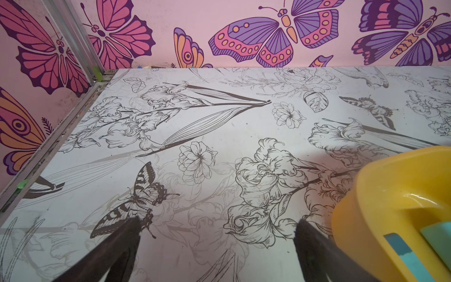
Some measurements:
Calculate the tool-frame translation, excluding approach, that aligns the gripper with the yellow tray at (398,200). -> Go 20.4 cm to the right and 5.3 cm down.
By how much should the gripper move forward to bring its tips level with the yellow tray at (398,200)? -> Close to 7.0 cm.
